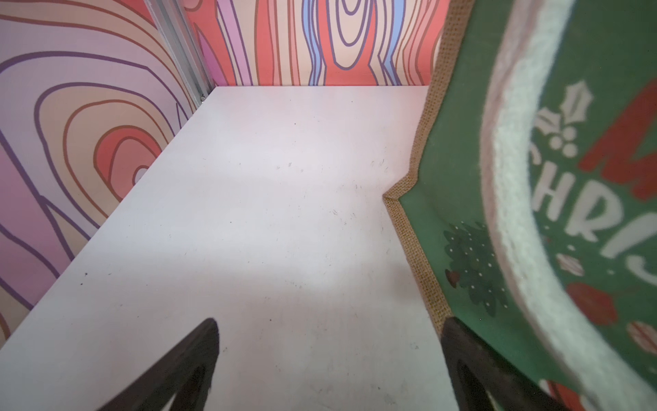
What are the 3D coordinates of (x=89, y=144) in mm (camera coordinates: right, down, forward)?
(-281, -62, 268)

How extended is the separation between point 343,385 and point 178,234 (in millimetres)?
184

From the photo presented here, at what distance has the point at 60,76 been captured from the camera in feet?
0.78

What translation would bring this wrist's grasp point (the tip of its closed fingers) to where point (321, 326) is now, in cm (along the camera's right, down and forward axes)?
(-0.6, 3.1, 6.5)

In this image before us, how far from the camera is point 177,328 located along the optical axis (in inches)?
6.44

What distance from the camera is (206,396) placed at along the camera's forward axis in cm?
8.6

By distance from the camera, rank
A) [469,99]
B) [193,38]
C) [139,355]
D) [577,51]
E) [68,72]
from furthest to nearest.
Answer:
[193,38], [68,72], [139,355], [469,99], [577,51]

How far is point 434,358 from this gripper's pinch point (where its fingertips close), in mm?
93

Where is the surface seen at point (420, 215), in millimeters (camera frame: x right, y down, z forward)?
(77, 11, 195)

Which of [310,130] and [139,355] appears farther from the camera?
[310,130]

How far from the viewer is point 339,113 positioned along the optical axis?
0.33 metres

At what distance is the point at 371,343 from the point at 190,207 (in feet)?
0.67

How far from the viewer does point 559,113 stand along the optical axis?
0.244ft

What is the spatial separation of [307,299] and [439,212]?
11.6 centimetres

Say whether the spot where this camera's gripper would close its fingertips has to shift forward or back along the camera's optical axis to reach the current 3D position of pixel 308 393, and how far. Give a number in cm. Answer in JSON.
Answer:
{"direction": "forward", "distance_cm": 4.3}

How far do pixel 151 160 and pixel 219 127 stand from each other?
0.13m

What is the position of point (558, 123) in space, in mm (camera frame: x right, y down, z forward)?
(75, -24, 75)

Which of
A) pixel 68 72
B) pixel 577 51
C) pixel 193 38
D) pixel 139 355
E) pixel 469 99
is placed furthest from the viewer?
pixel 193 38

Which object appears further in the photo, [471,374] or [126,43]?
[126,43]

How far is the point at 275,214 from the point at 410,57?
0.33 m

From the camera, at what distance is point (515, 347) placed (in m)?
0.13

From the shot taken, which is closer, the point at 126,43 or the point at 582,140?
the point at 582,140

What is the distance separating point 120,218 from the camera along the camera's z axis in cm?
22.9

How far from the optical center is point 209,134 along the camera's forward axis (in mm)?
312

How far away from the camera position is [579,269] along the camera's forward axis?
0.08 meters

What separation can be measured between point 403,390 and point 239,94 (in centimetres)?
41.1

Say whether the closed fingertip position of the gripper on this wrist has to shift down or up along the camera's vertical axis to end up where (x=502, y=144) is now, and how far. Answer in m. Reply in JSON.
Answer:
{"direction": "up", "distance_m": 0.066}
